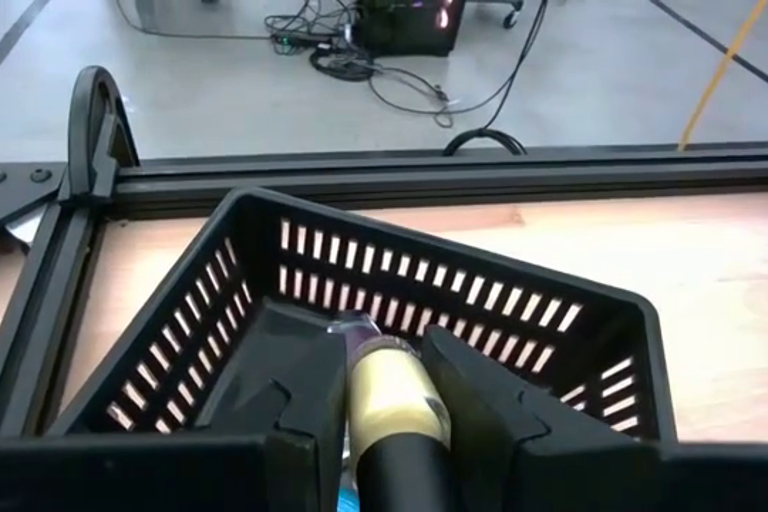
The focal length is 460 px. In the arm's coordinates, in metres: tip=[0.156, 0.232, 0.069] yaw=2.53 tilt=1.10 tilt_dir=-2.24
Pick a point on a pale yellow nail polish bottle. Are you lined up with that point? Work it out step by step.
Pale yellow nail polish bottle: pixel (390, 398)
Spot straight below the gripper: (349, 449)
Offset right in the picture ≈ -0.004 m
Offset up in the picture ≈ -0.026 m (as if seen from straight overhead; perspective puts the point's pixel above the landing spot)
Picture right, in the arm's axes = (cos(yaw), sin(yaw)) = (cos(2.53), sin(2.53)) = (-0.819, 0.574)
Picture up, in the arm's axes = (-sin(yaw), cos(yaw)) = (-0.574, -0.819)
Move = offset right * picture right + offset up * picture up = -0.004 * (-0.819, 0.574) + (-0.026) * (-0.574, -0.819) = (0.018, 0.019) m
New position = tip + move = (0.156, 0.232) + (0.018, 0.019) = (0.174, 0.251) m
Distance to move = sqrt(0.018^2 + 0.019^2) = 0.026 m
Lined up (within 0.02 m)? 0.026 >= 0.02, so no
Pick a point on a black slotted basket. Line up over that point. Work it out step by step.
Black slotted basket: pixel (480, 305)
Spot straight below the gripper: (349, 449)
Offset right in the picture ≈ 0.047 m
Offset up in the picture ≈ 0.046 m
Picture right, in the arm's axes = (cos(yaw), sin(yaw)) = (cos(2.53), sin(2.53)) = (-0.819, 0.574)
Picture up, in the arm's axes = (-sin(yaw), cos(yaw)) = (-0.574, -0.819)
Move = offset right * picture right + offset up * picture up = 0.047 * (-0.819, 0.574) + 0.046 * (-0.574, -0.819) = (-0.065, -0.011) m
New position = tip + move = (0.156, 0.232) + (-0.065, -0.011) = (0.091, 0.221) m
Distance to move = sqrt((-0.065)^2 + (-0.011)^2) = 0.066 m
Lined up before moving (within 0.02 m)? 0.066 >= 0.02, so no
